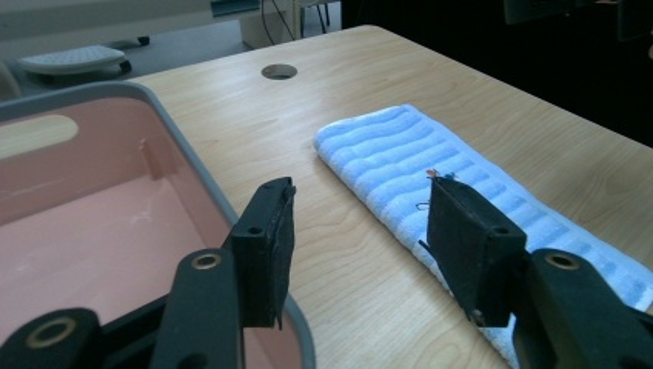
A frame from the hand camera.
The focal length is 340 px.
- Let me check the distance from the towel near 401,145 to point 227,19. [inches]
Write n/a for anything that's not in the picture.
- 51.9 inches.
